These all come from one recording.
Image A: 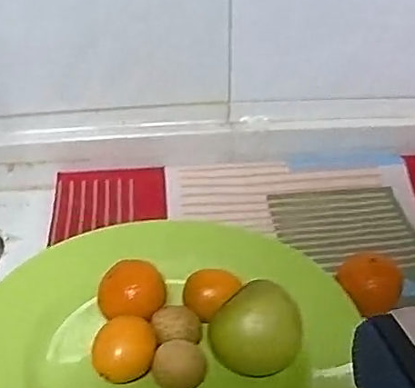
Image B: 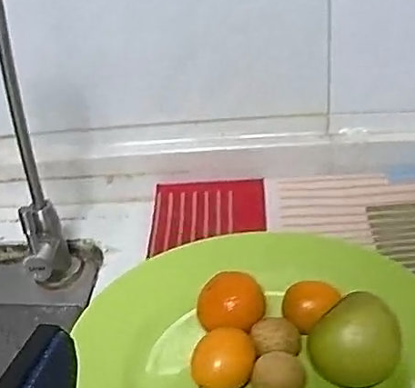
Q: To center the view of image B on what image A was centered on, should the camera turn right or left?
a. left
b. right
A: b. right
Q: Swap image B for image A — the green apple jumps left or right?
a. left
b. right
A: a. left
